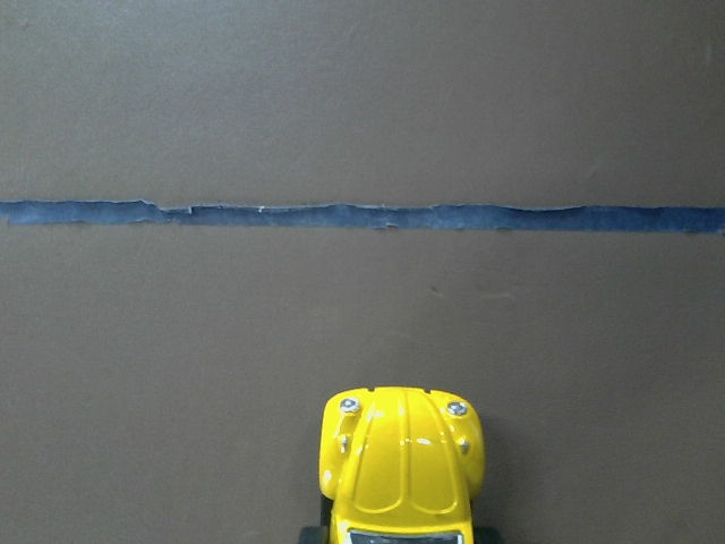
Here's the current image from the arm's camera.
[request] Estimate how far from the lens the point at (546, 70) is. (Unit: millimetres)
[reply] Close to 207 mm.
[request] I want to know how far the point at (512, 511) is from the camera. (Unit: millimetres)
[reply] Close to 173 mm.
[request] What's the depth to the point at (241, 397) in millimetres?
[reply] It's roughly 182 mm from the lens.
